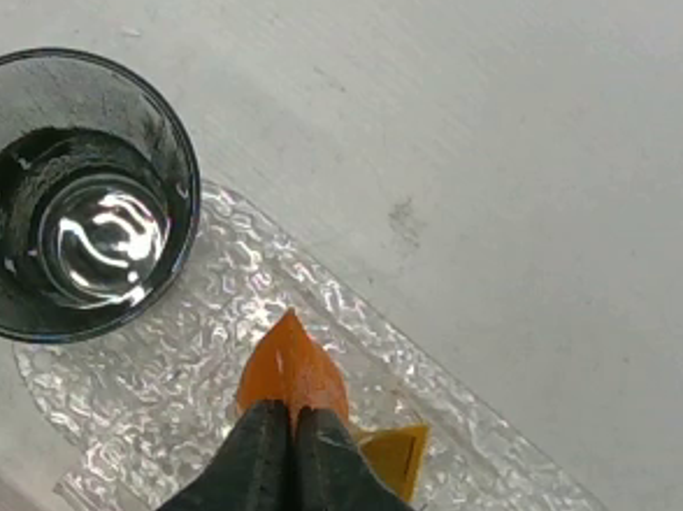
please estimate depth for the spot at (70,212)
Options: 19.4cm | 61.7cm | 34.6cm
34.6cm

How far does the camera sit from the spot at (117,344)?
Options: 18.2cm | 4.7cm | 35.7cm | 9.3cm
35.7cm

Which one is more distant from the lens: the spot at (642,15) or the spot at (305,412)?
Options: the spot at (642,15) | the spot at (305,412)
the spot at (642,15)

camera to the spot at (98,282) distance pls
Options: 34.9cm | 8.3cm | 17.0cm
34.9cm

What depth does the camera see the spot at (663,437) at?
Options: 37.9cm | 56.3cm
37.9cm

What is the depth value of the spot at (616,317)?
Options: 175.0cm | 38.2cm | 374.7cm | 81.8cm
38.2cm

